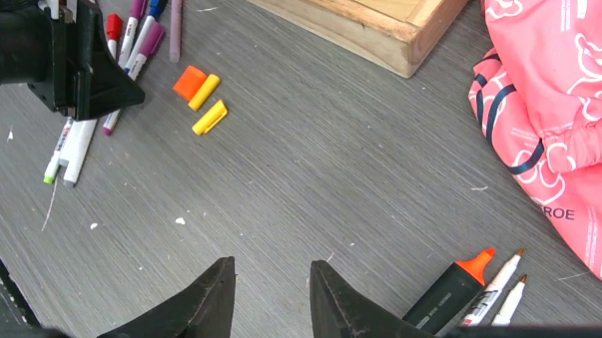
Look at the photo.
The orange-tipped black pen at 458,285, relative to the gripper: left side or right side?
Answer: My answer: right.
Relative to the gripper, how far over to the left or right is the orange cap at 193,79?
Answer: Maybe 8.5 centimetres left.
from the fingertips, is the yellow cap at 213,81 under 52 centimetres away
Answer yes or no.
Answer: Yes
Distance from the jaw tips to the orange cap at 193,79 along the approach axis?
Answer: That'd be 29.1 centimetres.
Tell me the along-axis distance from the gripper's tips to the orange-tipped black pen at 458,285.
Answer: 6.8 centimetres along the approach axis.
